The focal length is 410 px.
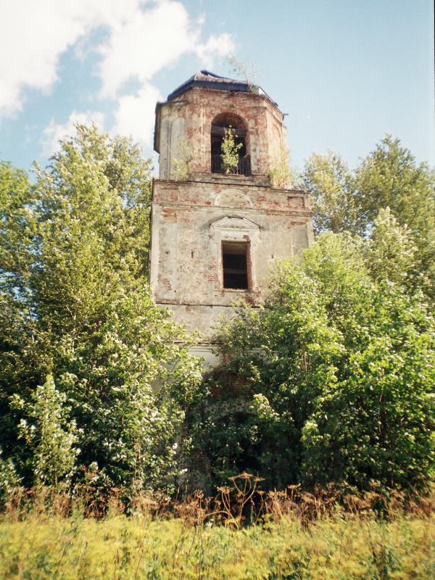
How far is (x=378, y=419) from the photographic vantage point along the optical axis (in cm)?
662

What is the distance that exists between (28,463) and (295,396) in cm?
443

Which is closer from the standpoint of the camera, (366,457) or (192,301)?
(366,457)

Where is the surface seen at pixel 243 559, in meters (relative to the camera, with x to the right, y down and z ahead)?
(0.26, 2.68, 4.07)

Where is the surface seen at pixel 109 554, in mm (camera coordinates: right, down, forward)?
(-1031, 2539, 3920)

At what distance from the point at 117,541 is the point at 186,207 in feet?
27.3

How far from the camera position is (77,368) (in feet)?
24.7

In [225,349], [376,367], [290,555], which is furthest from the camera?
[225,349]

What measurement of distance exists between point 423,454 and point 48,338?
25.5ft

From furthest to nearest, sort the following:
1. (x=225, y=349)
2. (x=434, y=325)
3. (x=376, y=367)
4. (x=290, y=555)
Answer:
(x=225, y=349) → (x=434, y=325) → (x=376, y=367) → (x=290, y=555)

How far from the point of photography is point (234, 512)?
721 centimetres

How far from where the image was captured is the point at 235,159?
1173 centimetres

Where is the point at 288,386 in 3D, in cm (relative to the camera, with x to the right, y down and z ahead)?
(130, 177, 747)

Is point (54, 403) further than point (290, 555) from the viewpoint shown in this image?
Yes

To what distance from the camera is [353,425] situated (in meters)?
6.73

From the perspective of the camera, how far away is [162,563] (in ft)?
13.4

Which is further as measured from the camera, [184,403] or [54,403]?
[184,403]

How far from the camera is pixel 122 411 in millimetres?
6699

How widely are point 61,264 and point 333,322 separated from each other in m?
6.45

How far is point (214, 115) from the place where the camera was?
1230 centimetres

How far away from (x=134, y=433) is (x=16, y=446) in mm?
2446

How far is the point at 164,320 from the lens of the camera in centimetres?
836

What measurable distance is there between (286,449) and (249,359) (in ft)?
6.10
